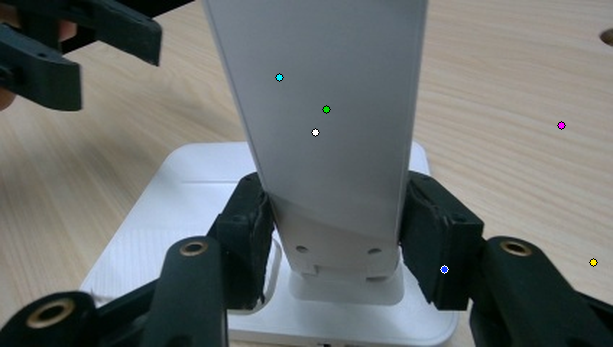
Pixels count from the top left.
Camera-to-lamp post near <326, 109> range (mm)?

About 64 mm.

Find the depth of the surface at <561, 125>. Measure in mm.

Maybe 204 mm.

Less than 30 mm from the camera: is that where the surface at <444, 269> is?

No.

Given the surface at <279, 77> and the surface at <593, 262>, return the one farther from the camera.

The surface at <593, 262> is further.

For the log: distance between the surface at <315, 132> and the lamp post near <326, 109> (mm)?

Close to 6 mm.

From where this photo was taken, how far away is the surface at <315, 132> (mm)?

Maybe 68 mm.

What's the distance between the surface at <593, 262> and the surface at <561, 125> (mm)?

roughly 102 mm

